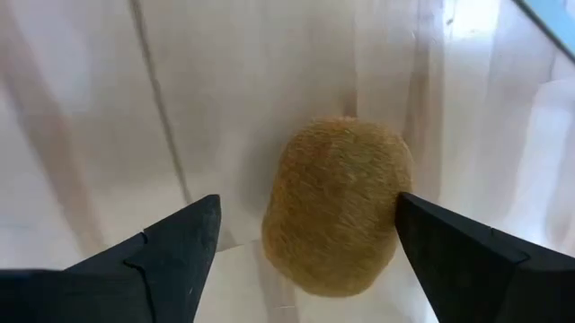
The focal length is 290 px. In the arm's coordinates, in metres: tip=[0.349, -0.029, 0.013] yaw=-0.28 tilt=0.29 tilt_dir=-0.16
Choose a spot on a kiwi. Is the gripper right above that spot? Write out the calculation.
Kiwi: pixel (336, 206)
Going straight down, the gripper lands at: (314, 209)
Gap right in the picture ≈ 0.004 m
Gap up in the picture ≈ 0.005 m
Picture right, in the arm's axes = (cos(yaw), sin(yaw)) = (cos(-0.28), sin(-0.28)) = (0.961, -0.276)
Picture up, in the arm's axes = (-sin(yaw), cos(yaw)) = (0.276, 0.961)
Move = gap right · picture right + gap up · picture up = 0.004 · (0.961, -0.276) + 0.005 · (0.276, 0.961) = (0.005, 0.004) m
Target = tip + move = (0.349, -0.029) + (0.005, 0.004) = (0.354, -0.025) m
Distance to move = √(0.005² + 0.004²) = 0.006 m
Lined up (within 0.02 m)? 0.006 < 0.02, so yes
